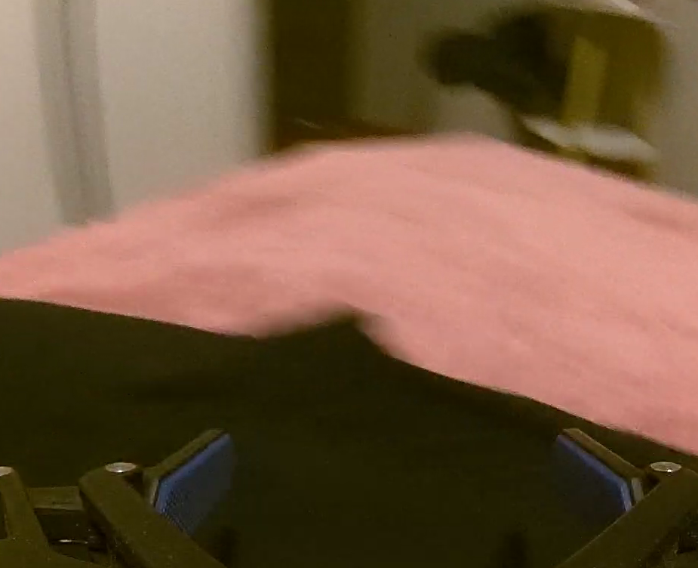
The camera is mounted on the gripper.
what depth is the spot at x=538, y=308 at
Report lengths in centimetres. 34.0 centimeters.
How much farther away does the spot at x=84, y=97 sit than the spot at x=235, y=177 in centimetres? 52.4 centimeters.
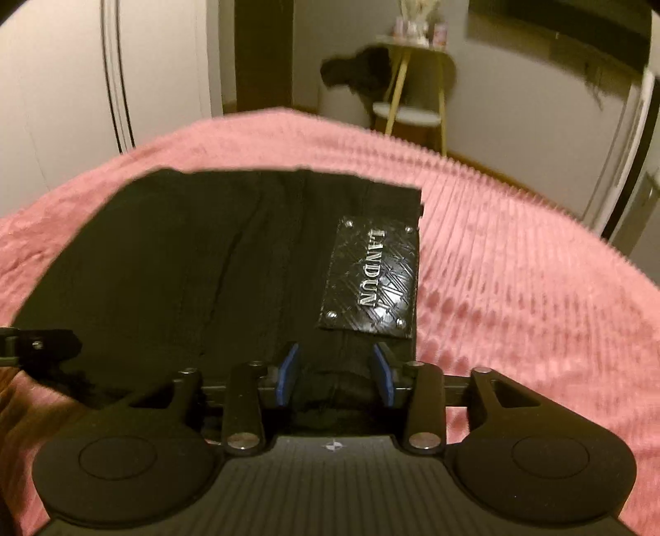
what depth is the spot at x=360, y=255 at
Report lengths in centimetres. 17.4 centimeters.
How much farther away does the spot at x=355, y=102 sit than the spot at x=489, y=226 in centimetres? 127.4 centimeters.
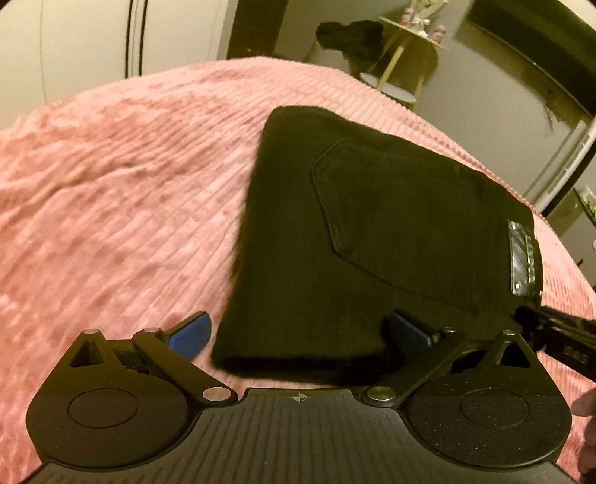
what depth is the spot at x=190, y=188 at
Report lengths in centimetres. 23.2 centimeters.
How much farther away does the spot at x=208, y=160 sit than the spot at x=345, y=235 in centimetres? 8.9 centimeters.
